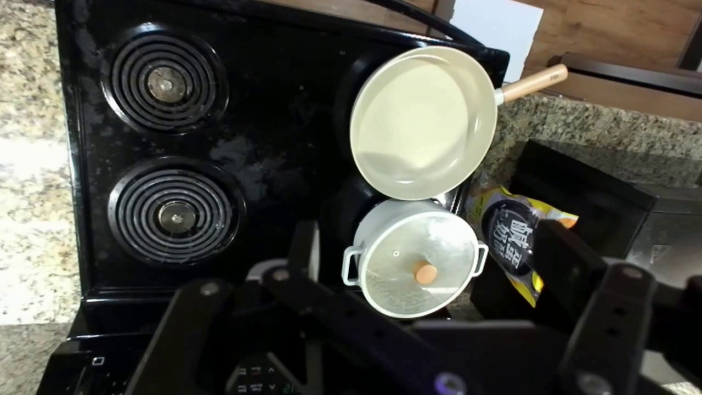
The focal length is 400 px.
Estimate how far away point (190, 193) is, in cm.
73.0
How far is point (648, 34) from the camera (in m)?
1.94
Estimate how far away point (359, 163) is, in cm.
76.6
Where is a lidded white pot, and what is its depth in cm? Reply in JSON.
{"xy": [406, 263], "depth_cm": 80.8}
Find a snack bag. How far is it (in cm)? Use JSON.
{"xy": [510, 236], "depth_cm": 83.5}
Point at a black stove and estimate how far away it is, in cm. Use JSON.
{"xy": [274, 137], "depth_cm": 74.0}
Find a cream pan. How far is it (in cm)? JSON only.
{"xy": [419, 110], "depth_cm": 77.3}
